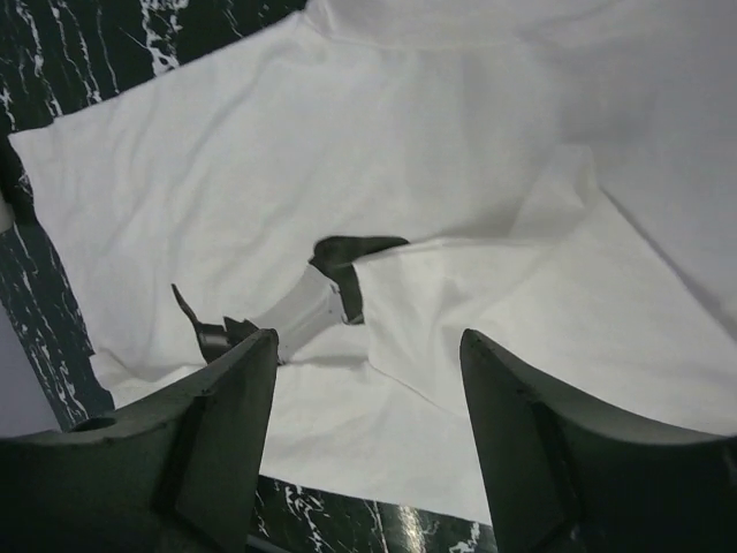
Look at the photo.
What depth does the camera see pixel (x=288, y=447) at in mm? Maybe 398 millimeters.
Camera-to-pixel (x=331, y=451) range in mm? Pixel (x=331, y=451) sits about 369 millimeters away.
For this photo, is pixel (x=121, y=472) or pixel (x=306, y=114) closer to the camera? It's pixel (x=121, y=472).
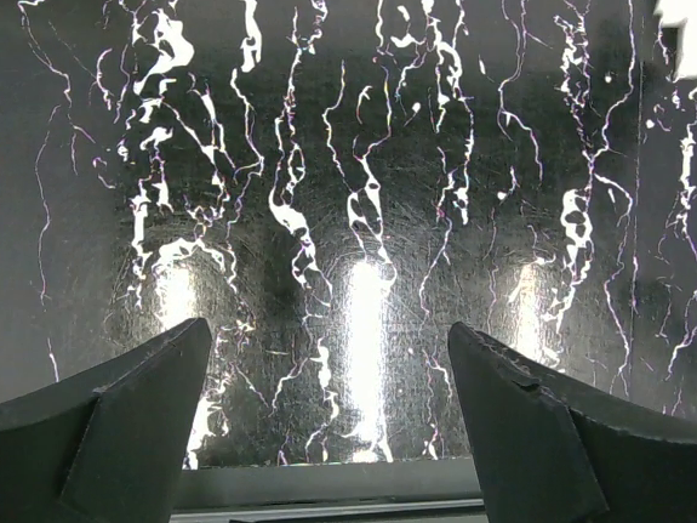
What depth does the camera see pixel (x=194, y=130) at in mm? Maybe 320 millimeters.
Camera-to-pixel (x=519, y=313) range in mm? Pixel (x=519, y=313) sits about 357 millimeters away.
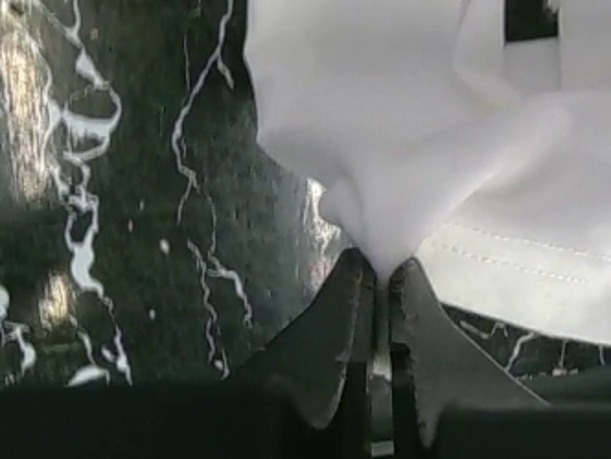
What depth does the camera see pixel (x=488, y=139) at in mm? Maybe 149 millimeters.
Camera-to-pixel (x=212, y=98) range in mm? Pixel (x=212, y=98) sits about 268 millimeters away.
